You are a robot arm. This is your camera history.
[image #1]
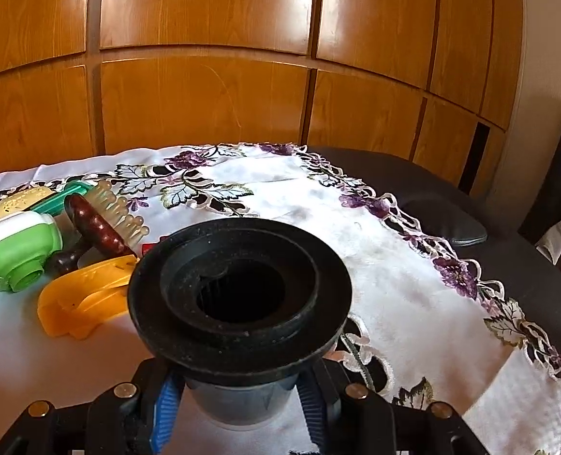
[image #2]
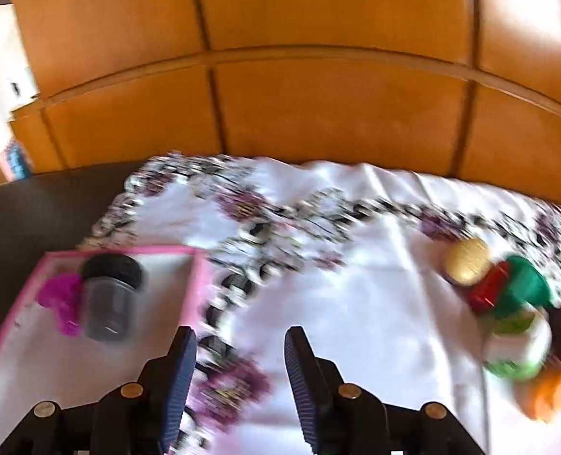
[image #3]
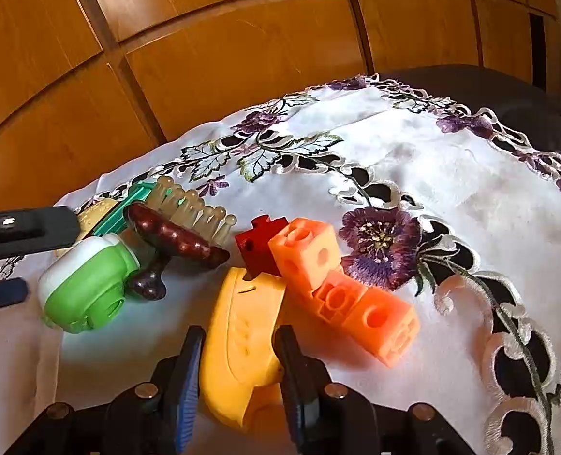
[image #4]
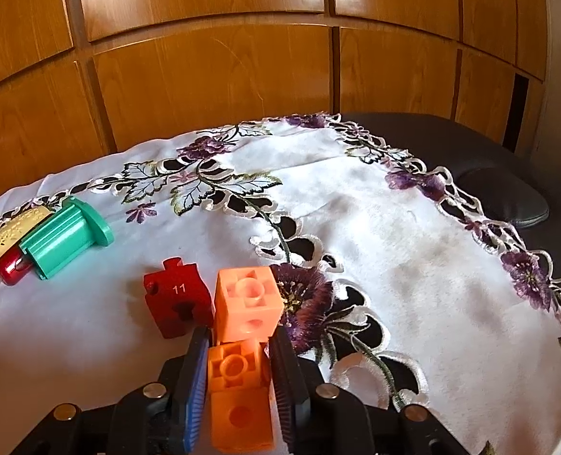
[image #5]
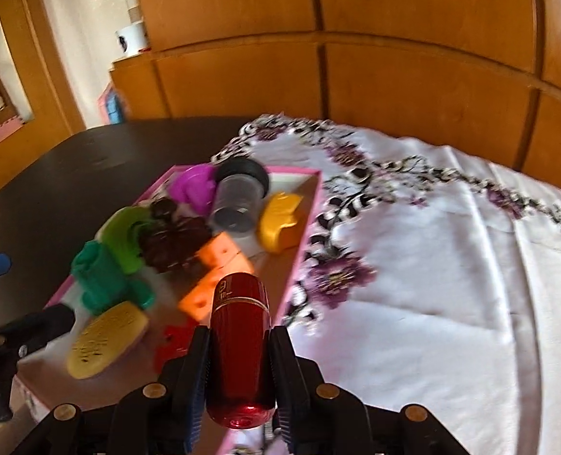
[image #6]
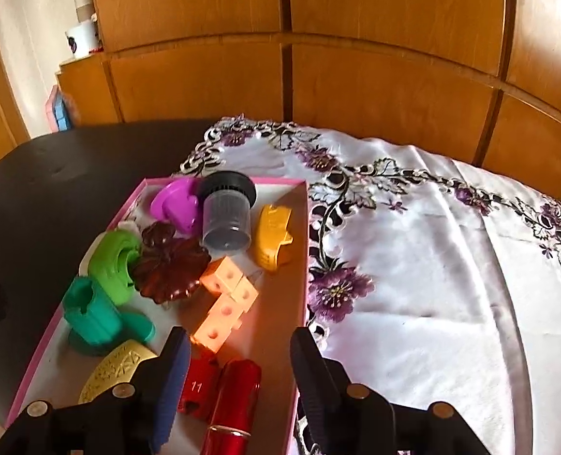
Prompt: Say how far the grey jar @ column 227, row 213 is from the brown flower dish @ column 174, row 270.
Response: 2.8 in

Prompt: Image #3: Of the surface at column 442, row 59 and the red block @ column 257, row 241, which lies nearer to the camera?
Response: the red block @ column 257, row 241

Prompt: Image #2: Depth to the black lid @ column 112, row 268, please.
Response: 8.0 in

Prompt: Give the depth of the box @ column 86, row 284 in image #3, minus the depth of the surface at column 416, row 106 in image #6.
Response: -13.0 in

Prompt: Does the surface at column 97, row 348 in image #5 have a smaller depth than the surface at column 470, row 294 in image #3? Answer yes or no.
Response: no

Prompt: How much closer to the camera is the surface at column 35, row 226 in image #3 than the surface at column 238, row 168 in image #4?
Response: 7.7 in

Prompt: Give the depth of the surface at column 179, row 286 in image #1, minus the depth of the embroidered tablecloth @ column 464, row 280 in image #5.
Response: -5.7 in

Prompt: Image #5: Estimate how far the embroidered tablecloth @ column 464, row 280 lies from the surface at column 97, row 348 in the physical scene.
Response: 11.7 in

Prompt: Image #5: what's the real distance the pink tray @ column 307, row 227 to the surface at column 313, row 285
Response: 1.8 in

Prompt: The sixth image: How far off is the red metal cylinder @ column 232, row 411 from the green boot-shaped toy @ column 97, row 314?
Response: 4.3 in

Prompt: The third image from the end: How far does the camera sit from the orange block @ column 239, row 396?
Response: 3.6 in

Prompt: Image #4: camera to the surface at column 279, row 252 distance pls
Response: 7.3 in

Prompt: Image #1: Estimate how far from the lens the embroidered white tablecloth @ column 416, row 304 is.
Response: 7.7 in

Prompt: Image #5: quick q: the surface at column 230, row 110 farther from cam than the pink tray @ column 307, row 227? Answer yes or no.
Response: yes

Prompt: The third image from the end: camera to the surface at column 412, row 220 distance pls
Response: 8.4 in

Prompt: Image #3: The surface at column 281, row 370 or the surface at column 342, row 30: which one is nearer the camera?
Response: the surface at column 281, row 370

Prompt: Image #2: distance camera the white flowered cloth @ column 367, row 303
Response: 9.1 in

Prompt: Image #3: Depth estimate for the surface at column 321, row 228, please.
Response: 4.6 in

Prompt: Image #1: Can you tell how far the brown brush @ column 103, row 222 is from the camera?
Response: 6.1 in

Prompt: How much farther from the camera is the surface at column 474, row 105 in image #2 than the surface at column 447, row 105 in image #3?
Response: 2.9 in

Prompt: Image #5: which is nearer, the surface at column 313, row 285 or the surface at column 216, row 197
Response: the surface at column 313, row 285

